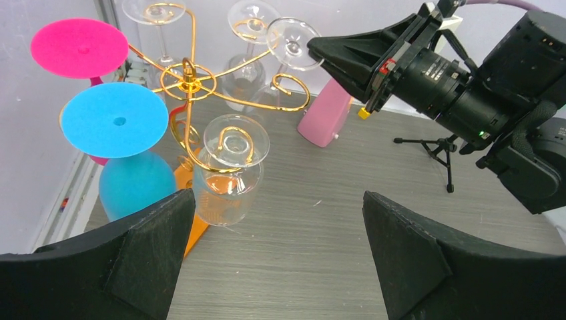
i need the depth for the spot at pixel (558, 189)
Answer in a sentence.
The z-distance from the camera to the spot at pixel (558, 189) is 243 mm.

Range to the pink block at (326, 115)? Answer in a sentence.
The pink block at (326, 115) is at a depth of 651 mm.

camera to the spot at pixel (323, 117) distance pls
Answer in a sentence.
The scene depth at the spot at pixel (323, 117) is 657 mm.

How far are the spot at pixel (323, 117) and the pink block at (326, 115) from each other? Answer in a sentence.
Between the spot at pixel (323, 117) and the pink block at (326, 115), the distance is 9 mm.

camera distance: the spot at pixel (300, 236) less than the spot at pixel (399, 227)? True or false?
false

How far off is the spot at pixel (336, 51) from whoever took this picture? Answer in a sentence.
From the viewpoint of this photo, the spot at pixel (336, 51) is 307 mm away.

Which of the spot at pixel (298, 158) or the spot at pixel (546, 185) is the shorter distance from the camera? Answer in a sentence.
The spot at pixel (298, 158) and the spot at pixel (546, 185) differ in depth, and the closer of them is the spot at pixel (546, 185).

For the log: distance between the spot at pixel (300, 236) and the spot at pixel (546, 185)? Answer in a sentence.
In the real scene, the spot at pixel (300, 236) and the spot at pixel (546, 185) are separated by 406 mm, point to point.

